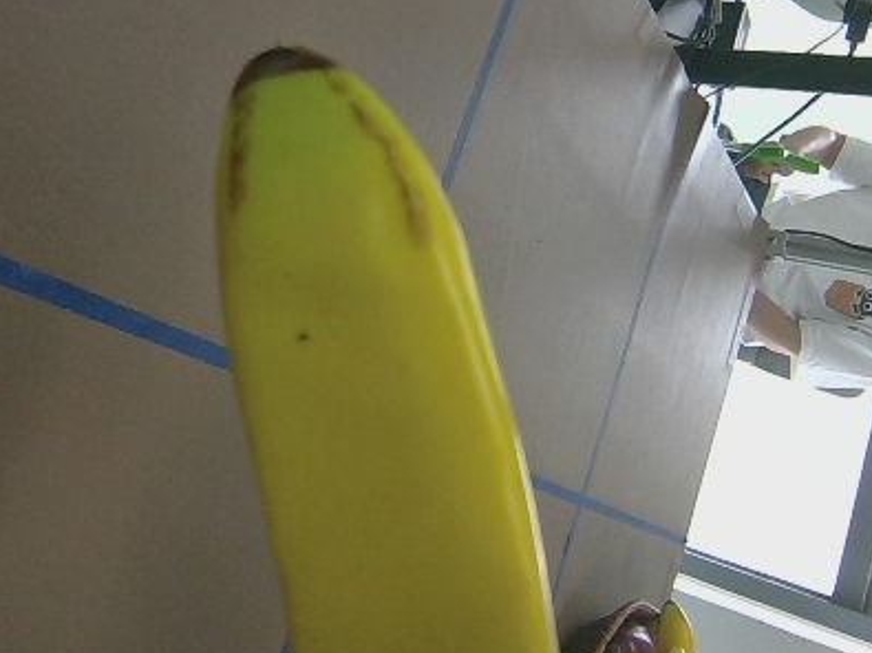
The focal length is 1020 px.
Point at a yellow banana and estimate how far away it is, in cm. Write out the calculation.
Pixel: (376, 413)
Opposite edges: (245, 423), (497, 376)
Apparent span = sqrt((497 - 245)**2 + (423 - 376)**2) = 256 px
Real span ~ 3.5 cm
Distance = focal length * real span / apparent span = 1020 * 3.5 / 256 = 13.9 cm
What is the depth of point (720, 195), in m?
1.107
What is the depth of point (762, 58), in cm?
111.0
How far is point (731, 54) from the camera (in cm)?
113.1
